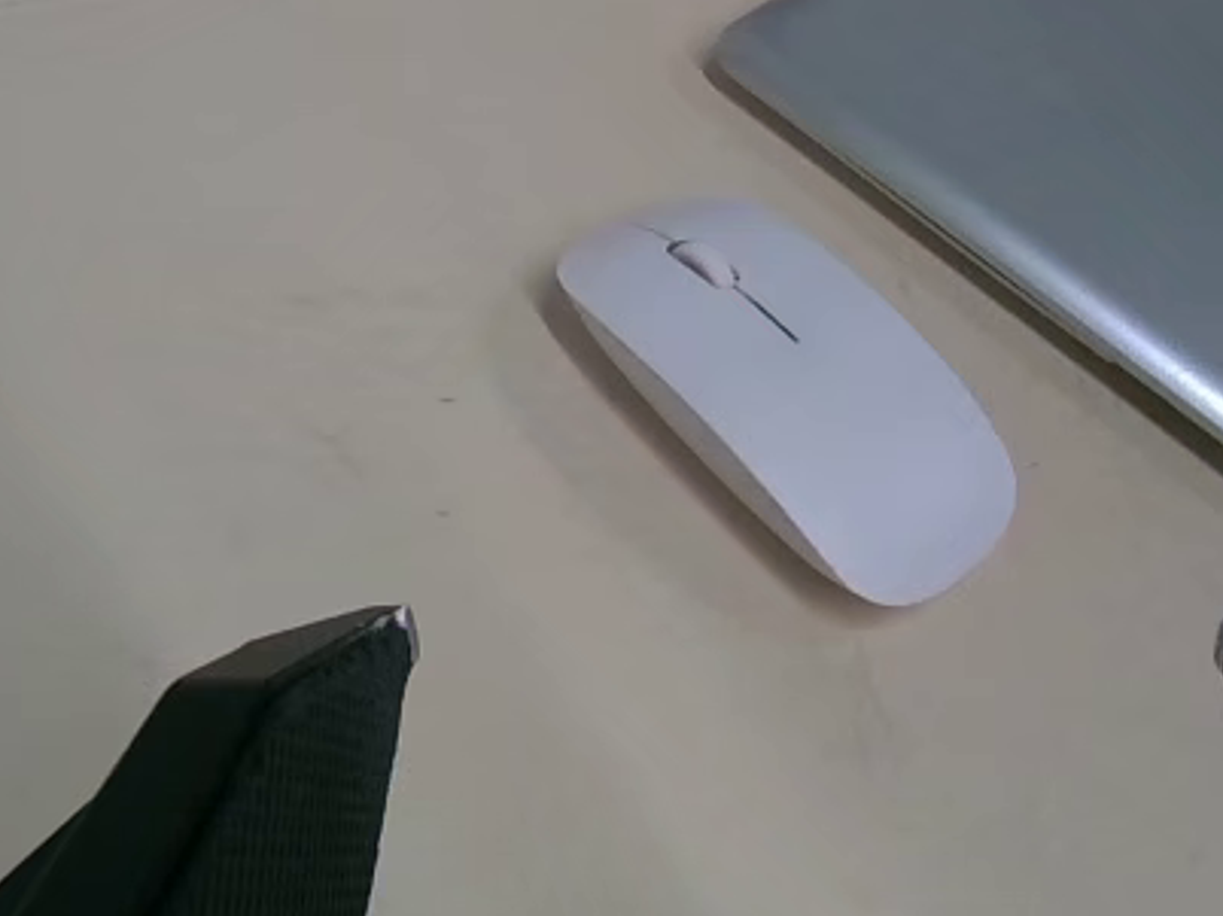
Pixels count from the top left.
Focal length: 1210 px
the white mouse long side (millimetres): 103
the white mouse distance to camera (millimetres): 249
